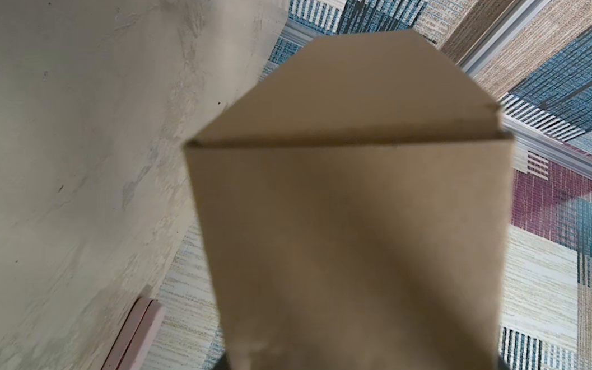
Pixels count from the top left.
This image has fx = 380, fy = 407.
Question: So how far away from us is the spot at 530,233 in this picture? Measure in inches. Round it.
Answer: 31

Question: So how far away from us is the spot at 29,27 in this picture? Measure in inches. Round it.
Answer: 7

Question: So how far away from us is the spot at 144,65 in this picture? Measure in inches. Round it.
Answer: 11

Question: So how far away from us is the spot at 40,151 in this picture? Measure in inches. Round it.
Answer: 9

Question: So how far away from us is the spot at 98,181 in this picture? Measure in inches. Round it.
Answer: 11

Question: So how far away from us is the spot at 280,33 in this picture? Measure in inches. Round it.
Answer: 31

